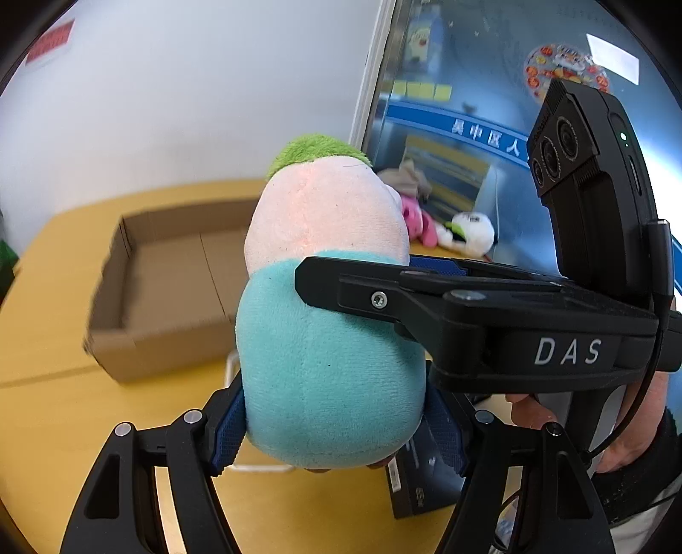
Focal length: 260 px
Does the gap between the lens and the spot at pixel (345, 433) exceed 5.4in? No.
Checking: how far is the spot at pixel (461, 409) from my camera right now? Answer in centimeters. 7.9cm.
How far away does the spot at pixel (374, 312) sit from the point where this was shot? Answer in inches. 3.0in.
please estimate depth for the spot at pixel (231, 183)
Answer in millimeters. 887mm.
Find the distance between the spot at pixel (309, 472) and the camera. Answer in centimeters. 22.4cm.
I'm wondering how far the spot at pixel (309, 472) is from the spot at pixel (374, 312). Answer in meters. 0.235m.
